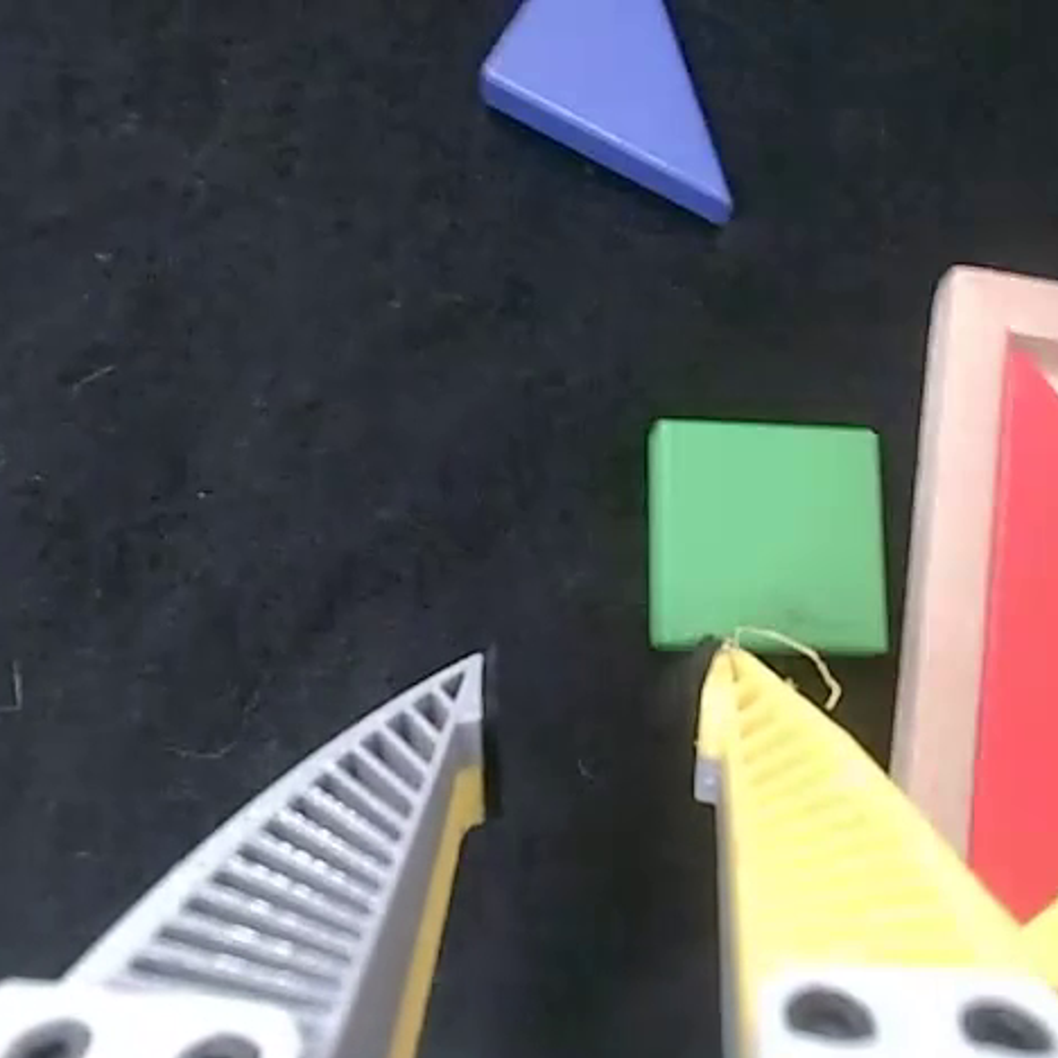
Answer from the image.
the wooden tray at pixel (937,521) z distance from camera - 15.8cm
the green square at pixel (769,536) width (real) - 3.5cm
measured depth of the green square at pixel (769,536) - 15.5cm
